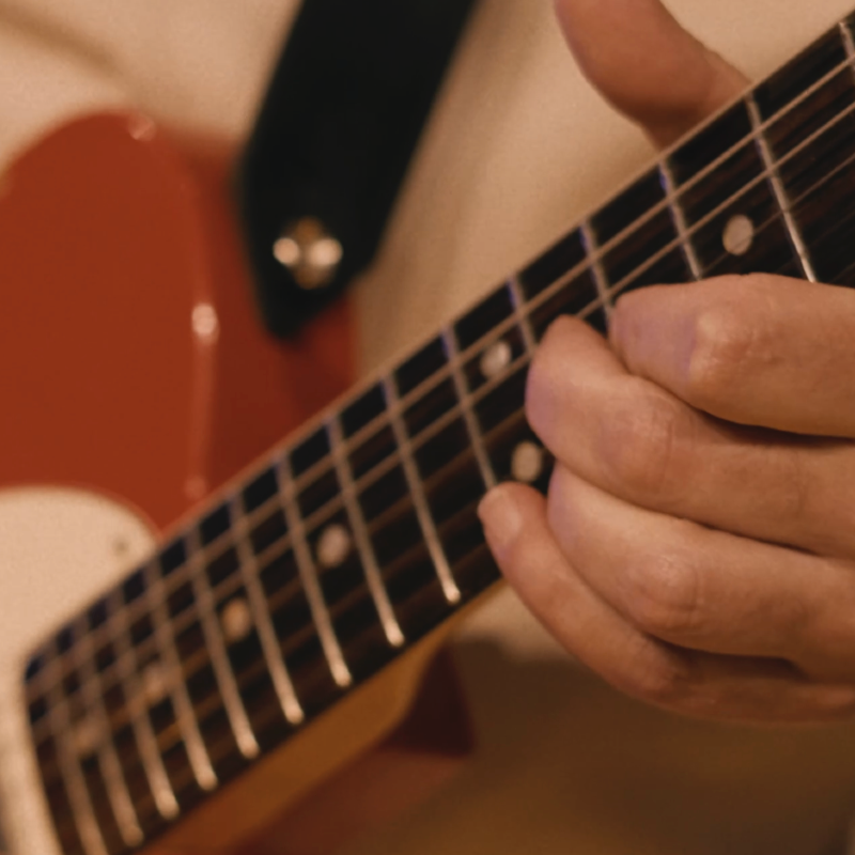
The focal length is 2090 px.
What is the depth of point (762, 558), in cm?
35.9
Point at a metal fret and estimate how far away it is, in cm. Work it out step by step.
Pixel: (310, 573)
Edge pixels: (277, 455), (343, 686)
Size in pixels = √((343 - 277)² + (686 - 455)²) = 240 px
Physical size ≈ 5.1 cm
Distance from the camera = focal length × physical size / size in pixels = 2090 × 5.1 / 240 = 44.4 cm
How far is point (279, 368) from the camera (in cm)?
50.2
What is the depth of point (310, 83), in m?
0.506
